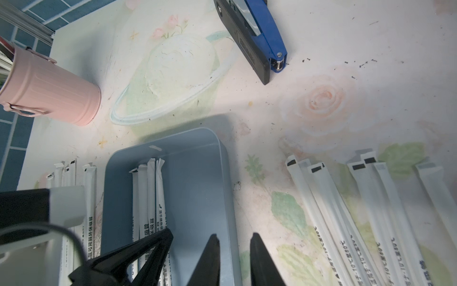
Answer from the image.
The blue-grey storage box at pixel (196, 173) lies roughly 14.7 centimeters from the fingertips.
The stapler is located 25.7 centimeters from the end effector's fingertips.
